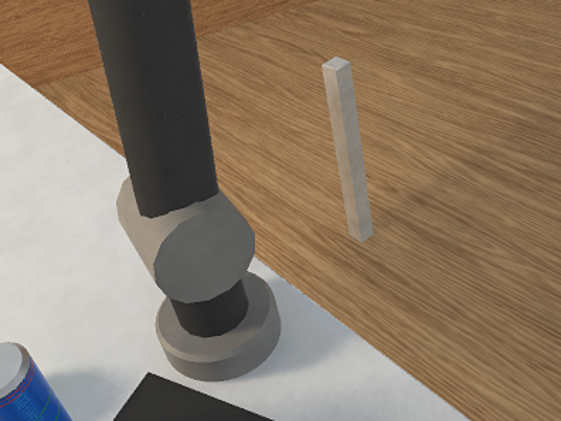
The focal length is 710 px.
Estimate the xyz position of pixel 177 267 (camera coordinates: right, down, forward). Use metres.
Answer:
(-0.075, 0.041, 0.512)

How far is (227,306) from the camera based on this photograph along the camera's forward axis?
57.7cm

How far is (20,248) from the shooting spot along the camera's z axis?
0.786 meters

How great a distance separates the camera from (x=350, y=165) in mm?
1870

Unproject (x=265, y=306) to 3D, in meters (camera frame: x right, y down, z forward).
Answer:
(-0.013, 0.082, 0.607)

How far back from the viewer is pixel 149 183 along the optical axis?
49.2 cm

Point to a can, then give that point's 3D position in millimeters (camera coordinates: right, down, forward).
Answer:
(26, 417), at (-177, 145, 473)

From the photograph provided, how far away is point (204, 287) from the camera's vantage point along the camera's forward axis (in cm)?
53.4

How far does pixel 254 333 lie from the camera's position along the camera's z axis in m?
0.586

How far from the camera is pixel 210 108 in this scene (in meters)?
2.756

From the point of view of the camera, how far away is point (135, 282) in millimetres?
709

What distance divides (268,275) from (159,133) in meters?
0.255
